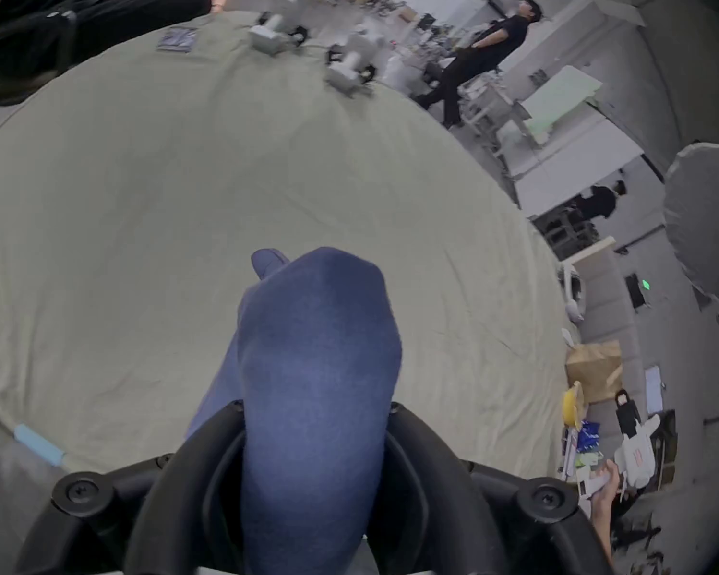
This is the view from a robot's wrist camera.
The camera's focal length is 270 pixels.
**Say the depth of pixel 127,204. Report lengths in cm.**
20.2 centimeters

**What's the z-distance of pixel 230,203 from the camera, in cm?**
28.0 centimeters

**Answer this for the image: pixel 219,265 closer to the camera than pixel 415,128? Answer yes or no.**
yes

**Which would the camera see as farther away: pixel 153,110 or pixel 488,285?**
pixel 488,285

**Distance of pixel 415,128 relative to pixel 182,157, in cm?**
67.6 centimeters

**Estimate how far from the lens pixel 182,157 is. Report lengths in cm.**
25.7 centimeters

